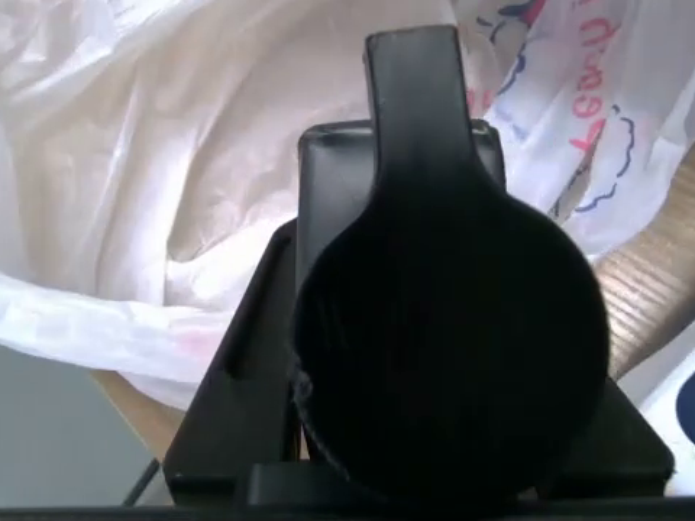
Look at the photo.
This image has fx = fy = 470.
ok so the point at (611, 149) and the point at (78, 227), which one is further away from the camera in this shot
The point at (78, 227).
Which is at less depth: the point at (655, 175) or the point at (178, 229)?
The point at (655, 175).
What's the z-distance of the point at (81, 139) from the camera?
About 20.3cm.
The point at (665, 154) is how far from the camera?
About 14.9cm.
Could you estimate how far the point at (235, 213) is from the camera?
About 21.7cm.
How much distance lies between the point at (235, 213) and the point at (78, 227), point to point?
About 6.9cm.
